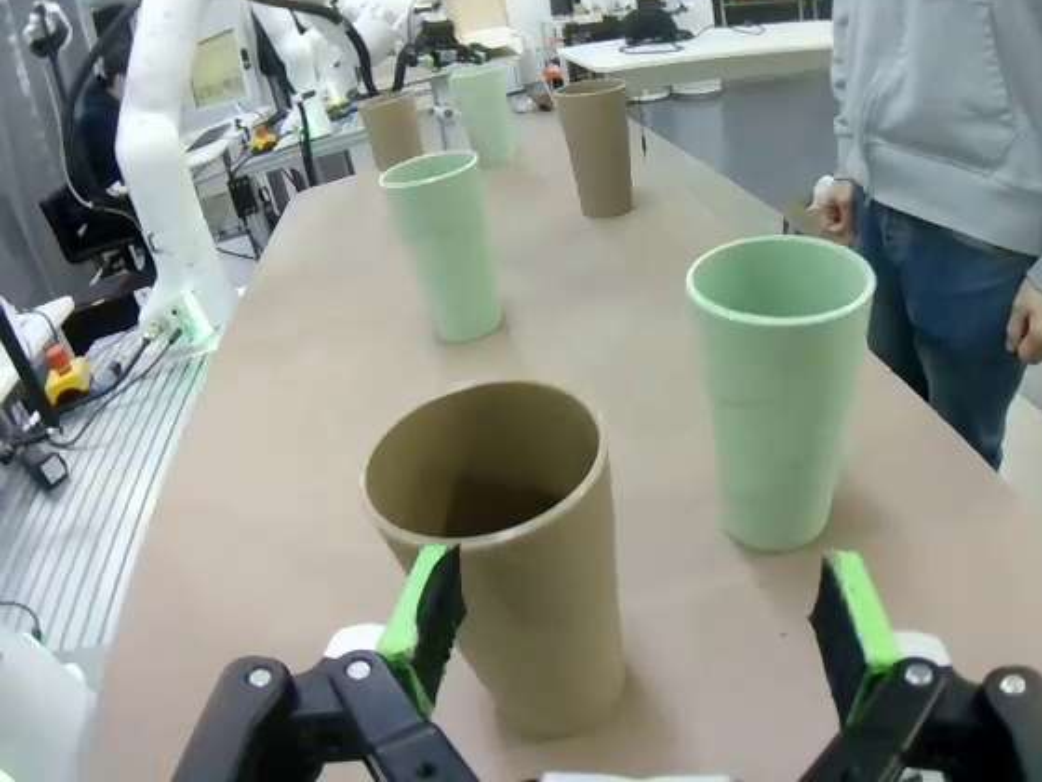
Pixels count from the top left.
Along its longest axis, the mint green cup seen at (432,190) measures 177mm.
